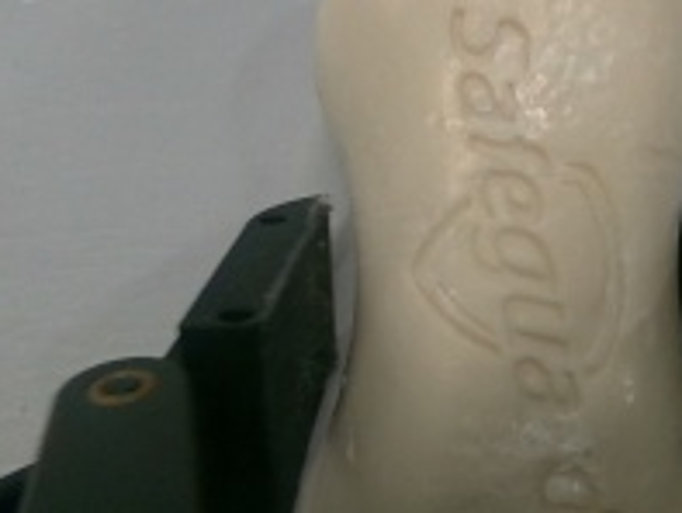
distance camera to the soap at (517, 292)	7.4 centimetres.
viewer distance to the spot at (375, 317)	8.0 centimetres.
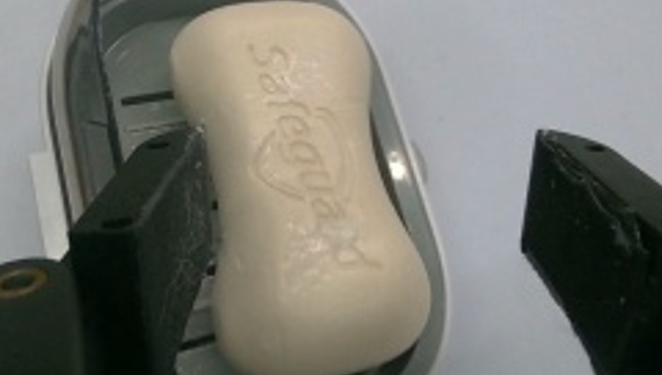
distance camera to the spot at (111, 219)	7.8 centimetres.
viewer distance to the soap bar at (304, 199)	13.6 centimetres.
